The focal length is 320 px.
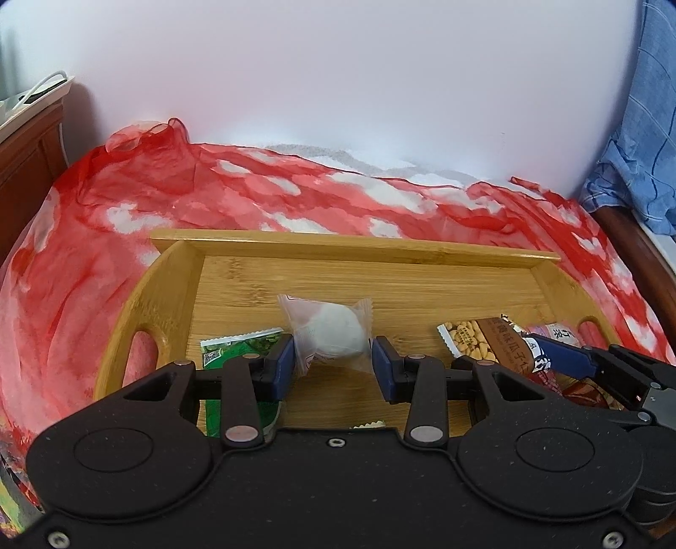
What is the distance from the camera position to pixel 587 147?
0.46 metres

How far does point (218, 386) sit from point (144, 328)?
0.302 ft

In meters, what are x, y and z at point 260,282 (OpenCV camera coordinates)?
(-0.052, 0.011, 0.212)

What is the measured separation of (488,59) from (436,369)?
47.0cm

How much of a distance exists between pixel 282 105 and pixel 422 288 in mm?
324

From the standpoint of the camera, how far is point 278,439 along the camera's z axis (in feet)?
0.19

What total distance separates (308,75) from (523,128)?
0.37m

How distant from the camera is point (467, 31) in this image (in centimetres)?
32.1

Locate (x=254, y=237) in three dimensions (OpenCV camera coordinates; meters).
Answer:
(-0.058, -0.020, 0.220)

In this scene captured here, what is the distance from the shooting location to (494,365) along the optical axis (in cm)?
9.1

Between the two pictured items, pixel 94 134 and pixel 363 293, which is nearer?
pixel 363 293

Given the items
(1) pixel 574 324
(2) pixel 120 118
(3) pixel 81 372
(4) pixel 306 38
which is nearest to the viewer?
(3) pixel 81 372

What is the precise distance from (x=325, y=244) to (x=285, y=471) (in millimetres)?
187

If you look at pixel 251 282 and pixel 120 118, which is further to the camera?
pixel 120 118

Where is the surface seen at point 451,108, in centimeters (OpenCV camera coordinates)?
(17.5, -24.1, 41.5)

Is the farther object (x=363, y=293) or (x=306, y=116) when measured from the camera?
(x=306, y=116)

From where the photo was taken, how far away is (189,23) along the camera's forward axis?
28.2 cm

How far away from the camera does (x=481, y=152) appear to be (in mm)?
474

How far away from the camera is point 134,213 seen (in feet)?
0.83

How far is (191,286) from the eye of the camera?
0.643ft

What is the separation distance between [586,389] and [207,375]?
232mm

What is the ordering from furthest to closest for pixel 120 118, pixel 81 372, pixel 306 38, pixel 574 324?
1. pixel 120 118
2. pixel 306 38
3. pixel 574 324
4. pixel 81 372

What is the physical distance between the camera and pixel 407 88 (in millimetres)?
391
